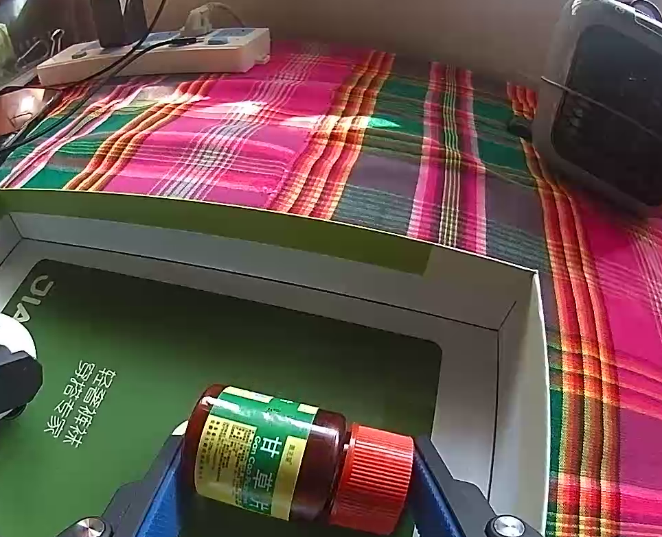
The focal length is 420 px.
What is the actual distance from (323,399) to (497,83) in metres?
0.38

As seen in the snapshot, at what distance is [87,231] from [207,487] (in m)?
0.13

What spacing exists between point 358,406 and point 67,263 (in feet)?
0.48

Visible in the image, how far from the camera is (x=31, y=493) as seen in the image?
0.10 m

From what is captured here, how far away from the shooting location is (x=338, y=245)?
0.14m

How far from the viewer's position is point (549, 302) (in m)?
0.17

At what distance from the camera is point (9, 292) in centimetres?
15.6

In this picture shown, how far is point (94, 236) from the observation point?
167 millimetres

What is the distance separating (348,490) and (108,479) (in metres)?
0.08

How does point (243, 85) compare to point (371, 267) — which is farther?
point (243, 85)

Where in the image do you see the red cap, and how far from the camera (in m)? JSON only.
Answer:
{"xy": [371, 476], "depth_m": 0.092}

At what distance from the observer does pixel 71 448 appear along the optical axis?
0.365ft

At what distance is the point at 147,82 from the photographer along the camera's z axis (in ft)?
1.07

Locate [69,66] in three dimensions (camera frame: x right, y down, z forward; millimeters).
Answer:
(-261, -225, 342)

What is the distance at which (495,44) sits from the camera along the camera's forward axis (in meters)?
0.38

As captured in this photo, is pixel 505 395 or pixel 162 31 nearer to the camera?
pixel 505 395

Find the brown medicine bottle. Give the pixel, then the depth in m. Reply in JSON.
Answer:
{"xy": [290, 461], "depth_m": 0.092}

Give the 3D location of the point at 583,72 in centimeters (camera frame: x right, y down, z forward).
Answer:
(15.3, -12.5, 20.4)

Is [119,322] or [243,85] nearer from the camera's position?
[119,322]
